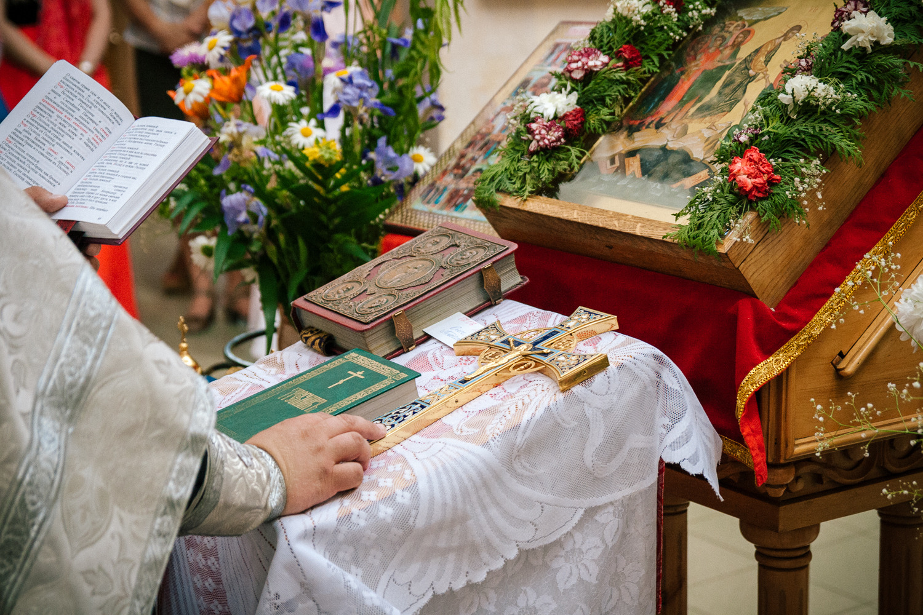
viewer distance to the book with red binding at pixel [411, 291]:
150 cm
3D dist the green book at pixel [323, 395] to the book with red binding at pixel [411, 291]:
25 cm
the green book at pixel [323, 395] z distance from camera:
130 cm
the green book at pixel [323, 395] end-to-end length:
23 cm
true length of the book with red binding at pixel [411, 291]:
30 cm
